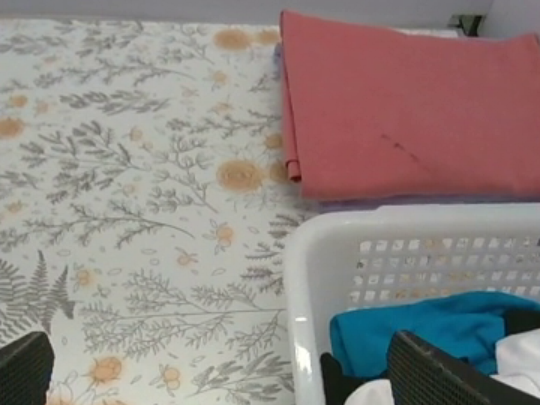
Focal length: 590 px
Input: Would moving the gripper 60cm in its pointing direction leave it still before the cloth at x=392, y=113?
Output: no
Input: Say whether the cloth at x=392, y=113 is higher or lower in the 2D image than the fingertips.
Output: higher
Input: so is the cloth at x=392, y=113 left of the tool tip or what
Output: no
